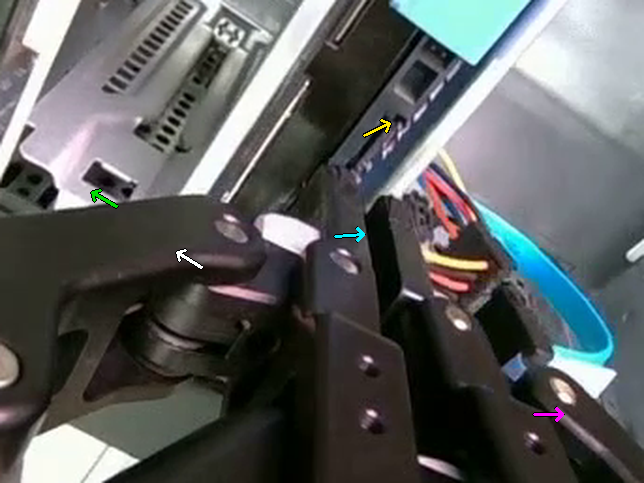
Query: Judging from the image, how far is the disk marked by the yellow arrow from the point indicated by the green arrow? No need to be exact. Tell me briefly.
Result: 0.07 m or so.
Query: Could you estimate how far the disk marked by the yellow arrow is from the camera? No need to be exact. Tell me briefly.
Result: 0.16 m.
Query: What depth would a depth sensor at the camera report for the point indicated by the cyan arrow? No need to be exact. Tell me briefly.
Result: Approximately 0.14 m.
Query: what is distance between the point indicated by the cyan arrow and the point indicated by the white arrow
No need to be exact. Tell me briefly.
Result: Just about 0.05 m.
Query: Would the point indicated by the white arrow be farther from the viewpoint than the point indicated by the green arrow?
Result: No.
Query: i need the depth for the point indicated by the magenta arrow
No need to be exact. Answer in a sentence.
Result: It's roughly 0.11 m from the lens.
